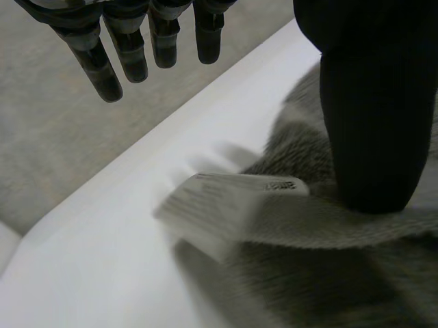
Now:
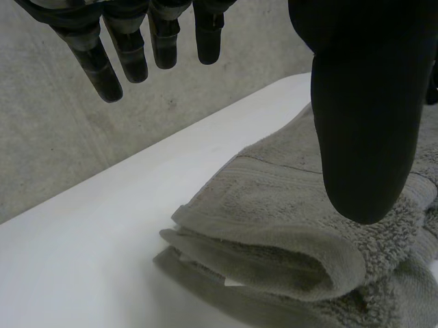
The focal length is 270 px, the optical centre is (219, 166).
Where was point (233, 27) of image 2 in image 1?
out of view
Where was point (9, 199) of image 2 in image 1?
[113, 142]
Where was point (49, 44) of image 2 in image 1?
out of view
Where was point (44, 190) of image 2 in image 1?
[142, 131]
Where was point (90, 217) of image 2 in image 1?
[204, 141]
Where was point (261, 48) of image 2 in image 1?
out of view
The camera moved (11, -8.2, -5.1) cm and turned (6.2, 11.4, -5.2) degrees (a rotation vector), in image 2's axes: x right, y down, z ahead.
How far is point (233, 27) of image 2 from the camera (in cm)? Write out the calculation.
Match in image 1: out of view, so can't triangulate
Estimated depth ~ 70.5 cm
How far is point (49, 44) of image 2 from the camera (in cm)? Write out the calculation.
Match in image 1: out of view, so can't triangulate
Estimated depth ~ 50.6 cm
